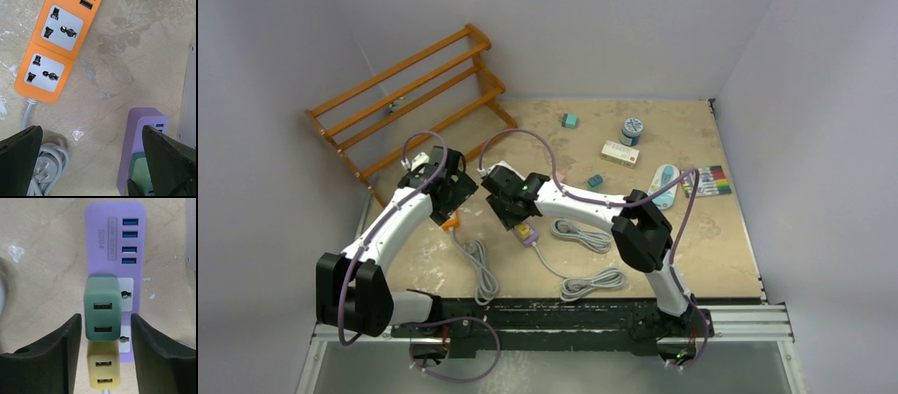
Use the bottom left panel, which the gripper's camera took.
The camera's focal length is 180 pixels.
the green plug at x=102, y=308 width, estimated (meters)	0.025
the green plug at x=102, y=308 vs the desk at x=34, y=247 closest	green plug
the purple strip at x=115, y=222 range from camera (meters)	0.141
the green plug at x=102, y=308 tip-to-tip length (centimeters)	5.1
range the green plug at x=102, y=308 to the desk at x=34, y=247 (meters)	0.108
